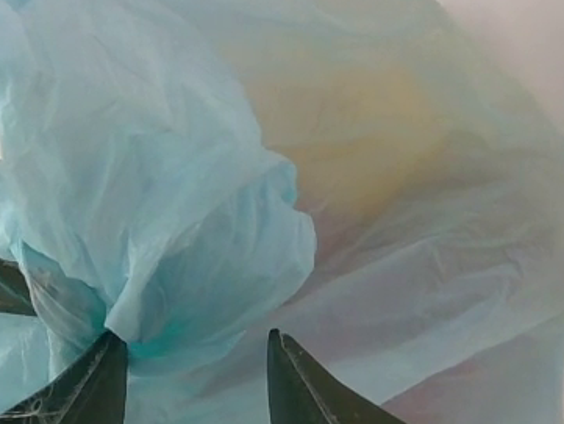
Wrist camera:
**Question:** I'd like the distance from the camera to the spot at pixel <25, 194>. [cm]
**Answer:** 11.1 cm

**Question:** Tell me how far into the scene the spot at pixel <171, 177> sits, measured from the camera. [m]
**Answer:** 0.119 m

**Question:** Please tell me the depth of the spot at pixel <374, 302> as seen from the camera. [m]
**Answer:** 0.265 m

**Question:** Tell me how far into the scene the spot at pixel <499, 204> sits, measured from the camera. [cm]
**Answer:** 28.0 cm

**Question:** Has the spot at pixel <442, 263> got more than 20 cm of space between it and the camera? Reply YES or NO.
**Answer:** YES

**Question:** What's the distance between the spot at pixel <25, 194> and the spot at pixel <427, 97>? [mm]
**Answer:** 225 mm

